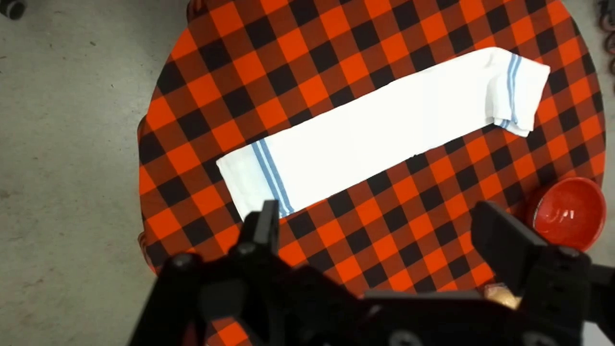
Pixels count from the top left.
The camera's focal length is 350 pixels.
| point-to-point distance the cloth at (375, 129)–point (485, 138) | 22 centimetres |
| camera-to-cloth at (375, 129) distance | 62 centimetres |
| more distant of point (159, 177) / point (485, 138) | Point (485, 138) |
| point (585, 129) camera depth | 70 centimetres |
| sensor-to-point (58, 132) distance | 119 centimetres |
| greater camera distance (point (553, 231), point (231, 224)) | Point (553, 231) |
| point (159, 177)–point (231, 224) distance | 14 centimetres |
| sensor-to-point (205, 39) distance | 55 centimetres |
